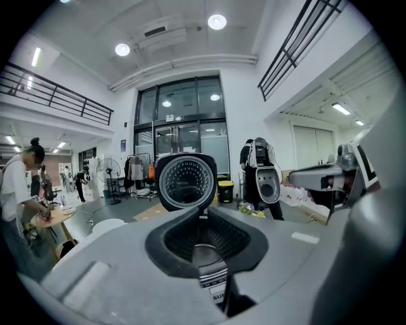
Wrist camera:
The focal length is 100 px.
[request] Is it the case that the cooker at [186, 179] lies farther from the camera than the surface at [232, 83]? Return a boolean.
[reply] false
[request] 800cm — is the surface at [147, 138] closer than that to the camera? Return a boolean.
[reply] true
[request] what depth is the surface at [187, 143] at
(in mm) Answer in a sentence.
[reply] Seen from the camera, the surface at [187, 143] lies at a depth of 3096mm.
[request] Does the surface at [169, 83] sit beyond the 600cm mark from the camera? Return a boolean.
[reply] false
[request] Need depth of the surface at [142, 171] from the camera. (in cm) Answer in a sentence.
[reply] The camera sees the surface at [142, 171] at a depth of 298.2cm.
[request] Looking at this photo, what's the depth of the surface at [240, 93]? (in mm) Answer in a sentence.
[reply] The distance between the lens and the surface at [240, 93] is 2610mm.
